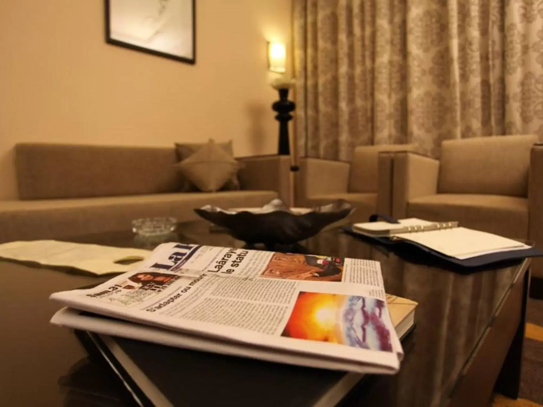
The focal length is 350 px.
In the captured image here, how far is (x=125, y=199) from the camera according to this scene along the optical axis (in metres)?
1.64

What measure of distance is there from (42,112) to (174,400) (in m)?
2.16

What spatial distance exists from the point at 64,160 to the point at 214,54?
1.48 metres

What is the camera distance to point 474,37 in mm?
2306

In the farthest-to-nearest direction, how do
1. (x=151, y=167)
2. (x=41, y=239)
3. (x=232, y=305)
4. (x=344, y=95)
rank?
(x=344, y=95) → (x=151, y=167) → (x=41, y=239) → (x=232, y=305)

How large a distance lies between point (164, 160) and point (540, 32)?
8.08 ft

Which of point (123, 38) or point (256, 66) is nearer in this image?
point (123, 38)

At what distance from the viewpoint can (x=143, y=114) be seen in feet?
7.70

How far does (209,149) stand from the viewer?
2.12 metres

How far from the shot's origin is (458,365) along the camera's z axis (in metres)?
0.30

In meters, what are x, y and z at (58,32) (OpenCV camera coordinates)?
(-1.18, -0.95, 1.95)

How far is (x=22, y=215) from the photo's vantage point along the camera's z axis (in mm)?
1246

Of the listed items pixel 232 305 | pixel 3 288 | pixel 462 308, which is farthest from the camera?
pixel 3 288

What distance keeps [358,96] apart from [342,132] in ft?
1.04

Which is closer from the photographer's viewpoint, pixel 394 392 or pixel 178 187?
pixel 394 392

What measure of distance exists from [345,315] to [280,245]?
0.48m

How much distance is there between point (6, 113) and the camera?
1807 millimetres

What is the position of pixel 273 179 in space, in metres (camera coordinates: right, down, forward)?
(0.01, -0.15, 2.13)

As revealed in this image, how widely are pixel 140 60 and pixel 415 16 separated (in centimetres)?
198

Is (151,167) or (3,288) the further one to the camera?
(151,167)

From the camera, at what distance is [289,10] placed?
3353mm

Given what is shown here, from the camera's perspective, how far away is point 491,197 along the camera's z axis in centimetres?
176

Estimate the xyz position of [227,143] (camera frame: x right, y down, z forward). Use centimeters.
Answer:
(-30, -41, 239)
